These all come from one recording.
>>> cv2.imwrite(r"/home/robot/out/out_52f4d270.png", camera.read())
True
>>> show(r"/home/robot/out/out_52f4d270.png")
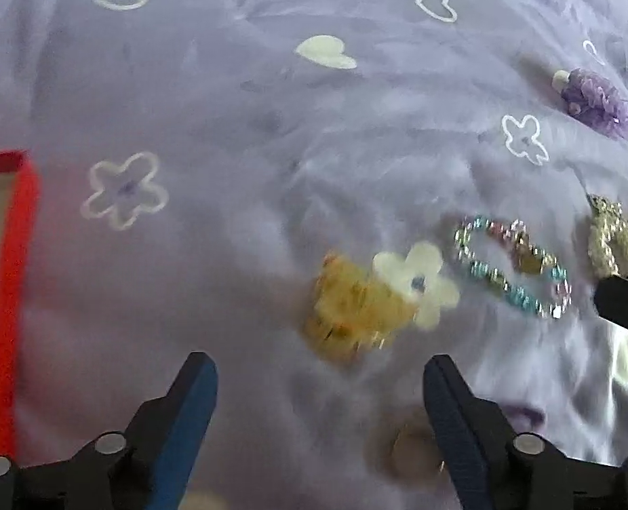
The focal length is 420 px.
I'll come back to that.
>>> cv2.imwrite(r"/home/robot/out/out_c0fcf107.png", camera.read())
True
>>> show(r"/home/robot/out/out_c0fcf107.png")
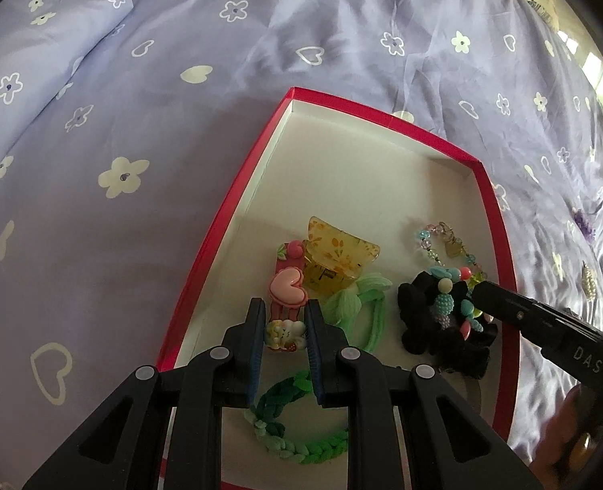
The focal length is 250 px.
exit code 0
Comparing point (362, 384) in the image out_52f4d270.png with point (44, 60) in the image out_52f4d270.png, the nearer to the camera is point (362, 384) in the image out_52f4d270.png.
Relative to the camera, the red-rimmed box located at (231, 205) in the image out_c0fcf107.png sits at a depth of 13 centimeters.
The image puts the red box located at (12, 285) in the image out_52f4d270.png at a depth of 14 centimeters.
